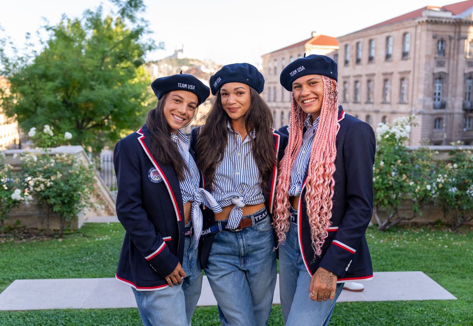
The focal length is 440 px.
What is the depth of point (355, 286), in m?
4.395
